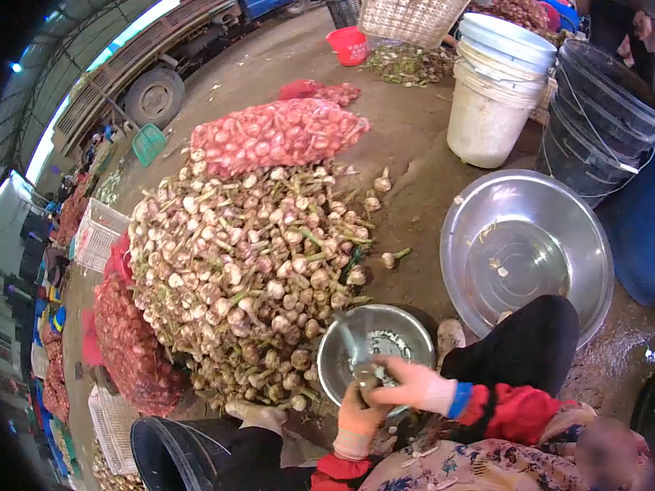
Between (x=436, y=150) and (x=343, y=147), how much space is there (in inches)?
16.01

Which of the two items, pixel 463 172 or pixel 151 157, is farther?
pixel 151 157

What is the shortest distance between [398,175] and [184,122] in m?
2.803

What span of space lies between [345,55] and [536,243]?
1701 millimetres

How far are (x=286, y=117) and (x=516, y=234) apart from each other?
963mm

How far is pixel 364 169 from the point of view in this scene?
102.9cm

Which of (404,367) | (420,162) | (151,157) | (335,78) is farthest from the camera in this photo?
(151,157)

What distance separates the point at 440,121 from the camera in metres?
1.041

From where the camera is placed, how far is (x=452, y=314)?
0.704 m

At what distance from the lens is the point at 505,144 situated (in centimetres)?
69.2

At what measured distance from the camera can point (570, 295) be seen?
54.8 centimetres

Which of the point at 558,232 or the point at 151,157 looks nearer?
the point at 558,232

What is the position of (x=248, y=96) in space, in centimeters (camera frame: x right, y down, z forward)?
(-76.0, -134.5, 194.7)

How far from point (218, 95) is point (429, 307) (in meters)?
2.969

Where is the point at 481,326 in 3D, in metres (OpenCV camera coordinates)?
(0.383, 0.205, 0.530)

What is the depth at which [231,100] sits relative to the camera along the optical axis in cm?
207.3

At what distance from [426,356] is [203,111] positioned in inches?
120.06

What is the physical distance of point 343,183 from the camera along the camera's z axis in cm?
102.5

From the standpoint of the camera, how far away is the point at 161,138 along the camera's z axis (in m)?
2.279

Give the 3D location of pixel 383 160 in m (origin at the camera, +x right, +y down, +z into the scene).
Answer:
(0.234, -0.372, 1.036)

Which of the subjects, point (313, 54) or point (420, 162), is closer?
point (420, 162)

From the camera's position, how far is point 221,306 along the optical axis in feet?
2.177

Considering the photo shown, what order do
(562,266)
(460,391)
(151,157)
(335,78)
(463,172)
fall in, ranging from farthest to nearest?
(151,157), (335,78), (463,172), (562,266), (460,391)
